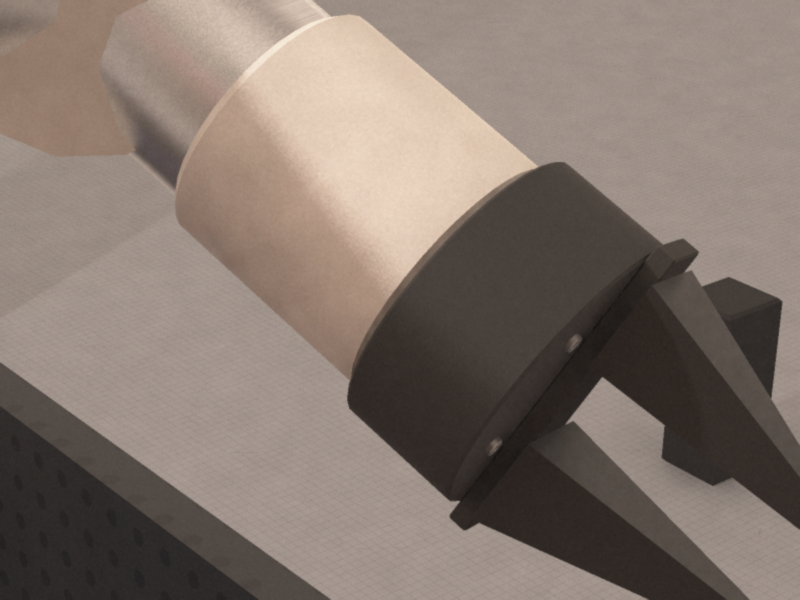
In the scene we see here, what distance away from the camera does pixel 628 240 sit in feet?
1.545

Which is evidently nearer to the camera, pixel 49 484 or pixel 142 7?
pixel 142 7

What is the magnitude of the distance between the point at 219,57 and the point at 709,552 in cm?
171.6

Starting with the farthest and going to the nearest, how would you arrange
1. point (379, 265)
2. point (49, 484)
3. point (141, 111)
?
point (49, 484) → point (141, 111) → point (379, 265)

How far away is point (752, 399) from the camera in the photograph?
1.537 ft

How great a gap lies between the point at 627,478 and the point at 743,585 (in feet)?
5.319

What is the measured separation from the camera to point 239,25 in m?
0.495

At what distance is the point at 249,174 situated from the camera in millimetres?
482

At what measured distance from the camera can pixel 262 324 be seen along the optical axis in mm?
2635

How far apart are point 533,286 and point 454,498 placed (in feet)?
0.215

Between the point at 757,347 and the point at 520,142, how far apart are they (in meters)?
1.169

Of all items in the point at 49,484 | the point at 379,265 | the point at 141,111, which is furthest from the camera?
the point at 49,484

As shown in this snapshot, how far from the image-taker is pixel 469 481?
0.490 metres

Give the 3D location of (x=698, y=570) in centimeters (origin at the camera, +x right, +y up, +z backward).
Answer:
(7.3, -6.7, -47.9)

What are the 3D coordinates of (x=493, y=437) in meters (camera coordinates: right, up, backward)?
(0.023, -0.034, -0.474)

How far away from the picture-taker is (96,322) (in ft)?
8.625

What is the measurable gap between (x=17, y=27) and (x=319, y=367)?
2034 millimetres

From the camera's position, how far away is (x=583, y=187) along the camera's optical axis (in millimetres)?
482

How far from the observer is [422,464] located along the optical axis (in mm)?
479

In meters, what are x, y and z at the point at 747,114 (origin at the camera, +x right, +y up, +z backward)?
(0.623, 0.333, -3.489)

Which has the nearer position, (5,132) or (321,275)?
(321,275)

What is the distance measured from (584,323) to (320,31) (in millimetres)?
101
